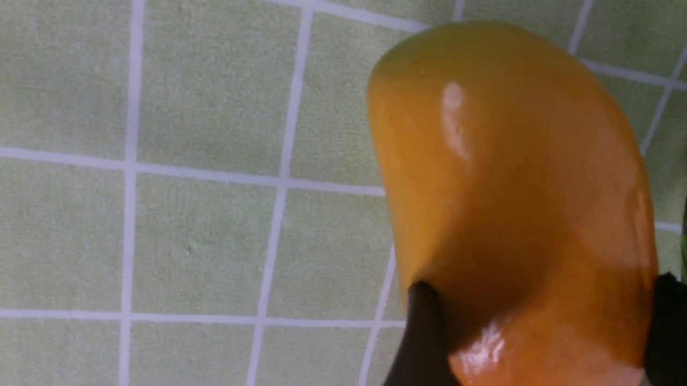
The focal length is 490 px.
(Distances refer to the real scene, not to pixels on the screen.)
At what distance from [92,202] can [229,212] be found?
0.116ft

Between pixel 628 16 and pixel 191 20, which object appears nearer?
pixel 191 20

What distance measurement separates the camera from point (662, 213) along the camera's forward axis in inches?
6.91

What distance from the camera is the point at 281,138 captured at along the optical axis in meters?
0.14

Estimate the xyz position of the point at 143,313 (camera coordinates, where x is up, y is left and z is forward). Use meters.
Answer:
(-0.033, 0.063, 0.146)

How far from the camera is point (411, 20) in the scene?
0.13 meters

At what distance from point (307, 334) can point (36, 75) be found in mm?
106

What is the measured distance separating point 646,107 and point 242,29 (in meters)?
0.13

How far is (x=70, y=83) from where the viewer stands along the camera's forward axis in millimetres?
119

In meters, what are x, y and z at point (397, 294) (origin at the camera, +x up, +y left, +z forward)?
(-0.031, -0.015, 0.164)

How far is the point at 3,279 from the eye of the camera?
0.436 feet

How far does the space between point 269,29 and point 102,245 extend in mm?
75

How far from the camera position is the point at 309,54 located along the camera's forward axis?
5.07 inches

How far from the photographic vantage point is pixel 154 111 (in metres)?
0.12

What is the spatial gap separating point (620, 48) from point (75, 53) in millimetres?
152

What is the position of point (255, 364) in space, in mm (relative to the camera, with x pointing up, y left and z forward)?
(-54, 32, 162)

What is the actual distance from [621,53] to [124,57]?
14.1 cm

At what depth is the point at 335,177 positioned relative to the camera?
0.14 metres

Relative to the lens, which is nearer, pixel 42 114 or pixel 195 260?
pixel 42 114

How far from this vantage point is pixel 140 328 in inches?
5.81

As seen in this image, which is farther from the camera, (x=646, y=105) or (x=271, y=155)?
(x=646, y=105)
